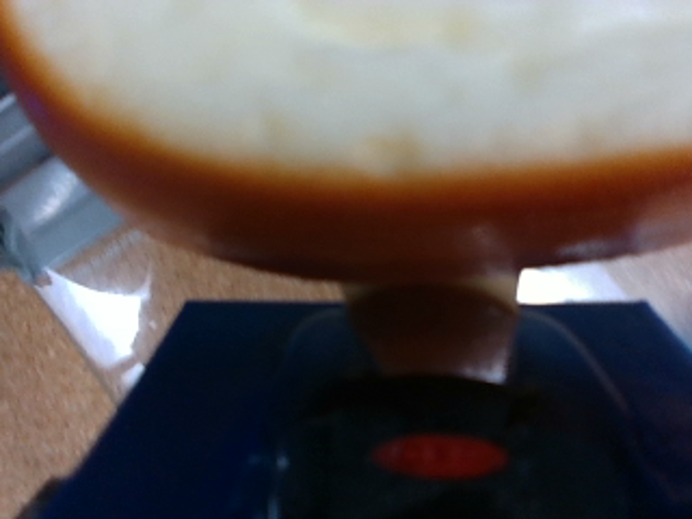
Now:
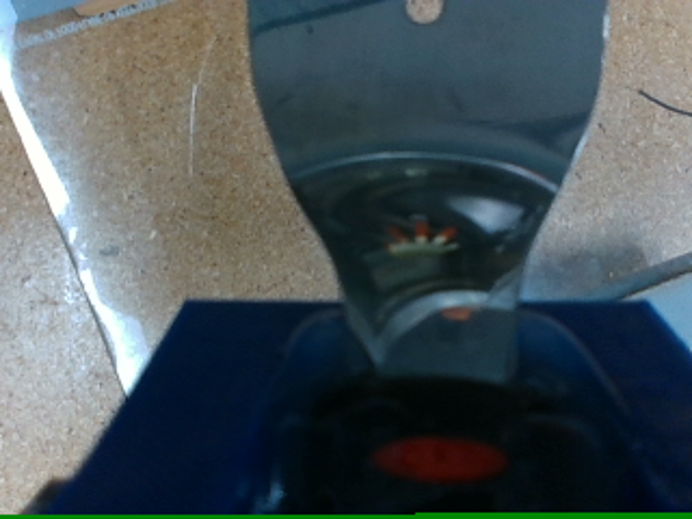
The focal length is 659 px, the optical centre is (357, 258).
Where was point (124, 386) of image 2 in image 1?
out of view
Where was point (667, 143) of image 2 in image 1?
out of view
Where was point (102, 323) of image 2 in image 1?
out of view
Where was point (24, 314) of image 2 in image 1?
out of view
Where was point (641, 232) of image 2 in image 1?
out of view
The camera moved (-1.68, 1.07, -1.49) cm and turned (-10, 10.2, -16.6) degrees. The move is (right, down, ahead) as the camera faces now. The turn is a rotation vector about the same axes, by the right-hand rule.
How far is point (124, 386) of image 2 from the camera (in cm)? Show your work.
In image 1: out of view, so can't triangulate
Depth by eye ≈ 24.5 cm
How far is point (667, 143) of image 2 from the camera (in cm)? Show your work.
In image 1: out of view, so can't triangulate
Depth by eye ≈ 26.6 cm
